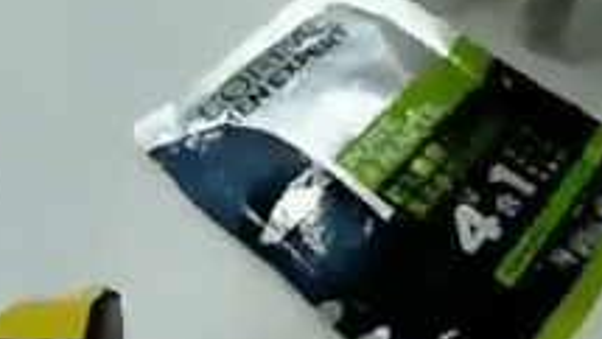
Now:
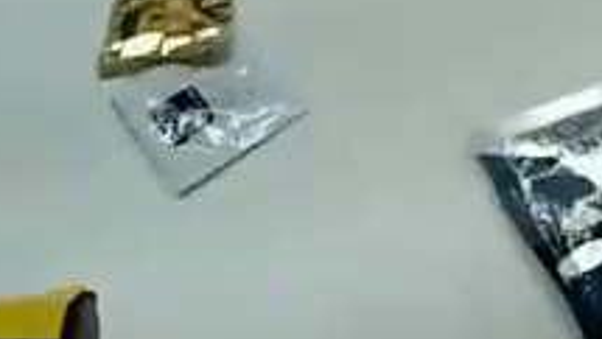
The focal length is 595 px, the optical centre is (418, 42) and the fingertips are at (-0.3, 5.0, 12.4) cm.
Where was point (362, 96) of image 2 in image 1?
[37, 135]
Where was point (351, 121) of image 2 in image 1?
[35, 164]
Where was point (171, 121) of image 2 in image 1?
out of view
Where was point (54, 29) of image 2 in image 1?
out of view
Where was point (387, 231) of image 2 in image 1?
[88, 259]
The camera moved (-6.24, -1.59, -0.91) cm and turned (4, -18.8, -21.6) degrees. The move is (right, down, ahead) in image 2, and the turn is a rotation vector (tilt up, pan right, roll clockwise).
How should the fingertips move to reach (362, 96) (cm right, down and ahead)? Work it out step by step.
Match in image 1: (37, 135)
Lens distortion: too large to triangulate
Depth by eye ≈ 24.1 cm
Right of the camera = (x - centre x) * depth / focal length = (362 - 418) * 24.1 / 595 = -2.3 cm
Down from the camera = (y - centre y) * depth / focal length = (96 - 42) * 24.1 / 595 = 2.2 cm
Offset = (right, down, depth) - fingertips = (-2.3, 2.2, 24.1) - (-0.3, 5.0, 12.4) = (-2.0, -2.8, 11.7) cm
Would closing now pinch that exact spot? no
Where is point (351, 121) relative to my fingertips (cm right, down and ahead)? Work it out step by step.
Match in image 1: (35, 164)
Lens distortion: too large to triangulate
Depth by eye ≈ 23.2 cm
Right of the camera = (x - centre x) * depth / focal length = (351 - 418) * 23.2 / 595 = -2.6 cm
Down from the camera = (y - centre y) * depth / focal length = (121 - 42) * 23.2 / 595 = 3.1 cm
Offset = (right, down, depth) - fingertips = (-2.6, 3.1, 23.2) - (-0.3, 5.0, 12.4) = (-2.3, -1.9, 10.8) cm
Would closing now pinch that exact spot? no
